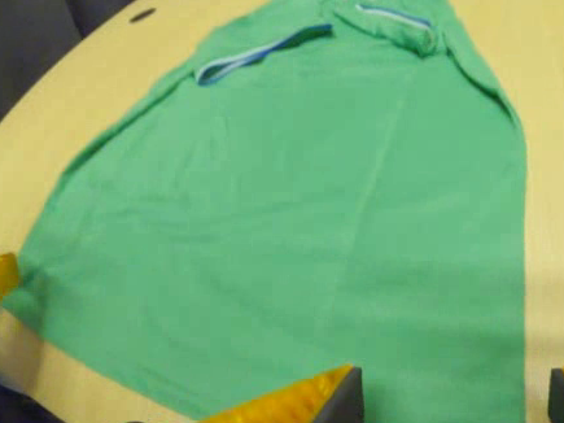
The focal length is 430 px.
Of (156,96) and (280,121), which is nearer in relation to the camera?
(280,121)

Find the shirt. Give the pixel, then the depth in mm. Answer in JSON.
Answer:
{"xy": [305, 234], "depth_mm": 253}

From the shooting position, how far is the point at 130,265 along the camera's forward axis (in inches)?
11.18

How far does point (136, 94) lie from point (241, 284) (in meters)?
0.33

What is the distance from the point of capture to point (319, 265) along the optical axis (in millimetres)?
236

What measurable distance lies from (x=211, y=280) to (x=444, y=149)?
7.09 inches

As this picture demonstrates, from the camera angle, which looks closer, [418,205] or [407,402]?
[407,402]

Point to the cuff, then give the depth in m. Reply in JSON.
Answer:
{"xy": [250, 57], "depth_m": 0.397}

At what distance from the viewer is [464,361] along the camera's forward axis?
174 mm

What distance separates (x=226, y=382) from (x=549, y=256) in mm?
196

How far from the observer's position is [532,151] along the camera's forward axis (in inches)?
9.33

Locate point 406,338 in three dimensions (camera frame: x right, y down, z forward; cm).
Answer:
(5.8, 7.2, 19.2)

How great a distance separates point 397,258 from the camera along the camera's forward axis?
22.1 cm

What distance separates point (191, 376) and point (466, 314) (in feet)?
0.52

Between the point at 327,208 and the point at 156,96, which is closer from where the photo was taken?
the point at 327,208

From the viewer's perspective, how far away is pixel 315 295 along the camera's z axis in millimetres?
225

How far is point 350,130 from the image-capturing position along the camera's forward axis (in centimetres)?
29.9

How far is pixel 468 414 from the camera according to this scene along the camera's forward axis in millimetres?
158

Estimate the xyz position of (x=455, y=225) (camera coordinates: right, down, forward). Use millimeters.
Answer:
(99, 9, 222)
